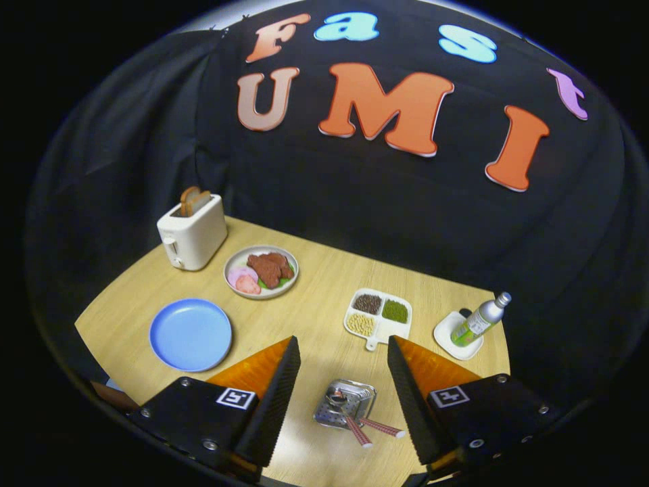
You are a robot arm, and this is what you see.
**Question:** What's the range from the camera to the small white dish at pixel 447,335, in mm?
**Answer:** 413

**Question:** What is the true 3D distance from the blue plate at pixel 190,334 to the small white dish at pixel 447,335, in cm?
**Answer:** 57.5

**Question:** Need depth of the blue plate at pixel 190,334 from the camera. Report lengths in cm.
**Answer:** 37.6

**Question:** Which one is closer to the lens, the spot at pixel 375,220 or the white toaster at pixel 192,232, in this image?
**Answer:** white toaster at pixel 192,232

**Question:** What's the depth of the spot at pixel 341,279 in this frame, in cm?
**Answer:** 59.2

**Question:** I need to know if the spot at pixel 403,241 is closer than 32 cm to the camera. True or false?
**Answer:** False.

